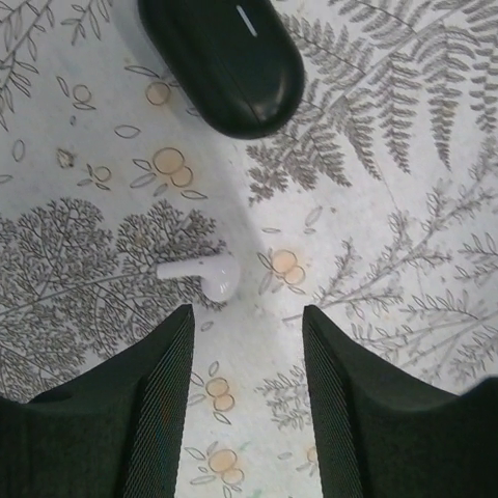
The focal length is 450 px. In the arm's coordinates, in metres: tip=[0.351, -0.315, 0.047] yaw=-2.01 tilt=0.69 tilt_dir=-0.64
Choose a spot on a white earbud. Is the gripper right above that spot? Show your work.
White earbud: at (217, 269)
Going straight down, the gripper lands at: (241, 290)
Offset right in the picture ≈ -0.010 m
Offset up in the picture ≈ 0.009 m
Picture right, in the arm's axes = (cos(yaw), sin(yaw)) = (cos(-2.01), sin(-2.01)) = (-0.425, -0.905)
Picture up, in the arm's axes = (-sin(yaw), cos(yaw)) = (0.905, -0.425)
Move = offset right · picture right + offset up · picture up = -0.010 · (-0.425, -0.905) + 0.009 · (0.905, -0.425) = (0.012, 0.005) m
New position = tip + move = (0.351, -0.315) + (0.012, 0.005) = (0.363, -0.310) m
Distance to move = √(0.012² + 0.005²) = 0.013 m
Lined up (within 0.02 m)? 0.013 < 0.02, so yes
